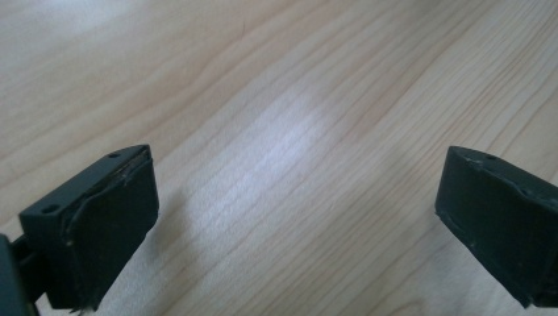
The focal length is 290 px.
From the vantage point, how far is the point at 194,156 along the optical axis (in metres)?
0.114

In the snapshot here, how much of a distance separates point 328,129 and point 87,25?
129 mm

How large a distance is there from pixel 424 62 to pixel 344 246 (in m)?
0.099

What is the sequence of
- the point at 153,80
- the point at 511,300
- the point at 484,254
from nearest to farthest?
1. the point at 484,254
2. the point at 511,300
3. the point at 153,80

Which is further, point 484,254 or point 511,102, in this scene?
point 511,102

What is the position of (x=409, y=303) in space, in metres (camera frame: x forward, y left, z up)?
(0.095, -0.044, -0.048)

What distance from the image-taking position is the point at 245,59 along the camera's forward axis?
13.5 cm

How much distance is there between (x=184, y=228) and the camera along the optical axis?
0.334 feet

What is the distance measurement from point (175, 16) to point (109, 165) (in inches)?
4.13

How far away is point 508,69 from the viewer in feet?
0.455

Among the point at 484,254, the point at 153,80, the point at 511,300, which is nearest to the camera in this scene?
the point at 484,254

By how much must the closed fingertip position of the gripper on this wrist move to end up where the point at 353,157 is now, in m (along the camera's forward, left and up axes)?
(0.005, -0.020, 0.002)

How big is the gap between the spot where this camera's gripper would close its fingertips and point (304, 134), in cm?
1.4

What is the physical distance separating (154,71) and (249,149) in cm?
5.9

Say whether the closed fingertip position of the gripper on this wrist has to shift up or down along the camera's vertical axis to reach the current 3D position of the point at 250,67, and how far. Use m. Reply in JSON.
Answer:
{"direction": "up", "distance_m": 0.044}

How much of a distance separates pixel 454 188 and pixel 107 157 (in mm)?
98

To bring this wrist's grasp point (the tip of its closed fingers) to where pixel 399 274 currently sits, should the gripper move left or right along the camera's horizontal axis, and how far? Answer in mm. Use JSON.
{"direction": "right", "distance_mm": 32}

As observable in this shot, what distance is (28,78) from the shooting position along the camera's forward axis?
0.125m

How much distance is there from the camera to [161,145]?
0.115 metres

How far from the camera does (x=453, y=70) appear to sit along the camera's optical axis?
0.137 meters

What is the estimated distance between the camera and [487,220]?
0.072 meters

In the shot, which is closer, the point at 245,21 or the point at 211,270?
the point at 211,270

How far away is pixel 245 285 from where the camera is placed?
0.312 feet

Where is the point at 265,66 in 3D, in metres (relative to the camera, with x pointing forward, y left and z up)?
(0.134, 0.007, 0.043)

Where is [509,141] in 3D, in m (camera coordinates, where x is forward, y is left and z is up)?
(0.122, -0.099, 0.007)

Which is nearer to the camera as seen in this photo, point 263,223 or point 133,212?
point 133,212
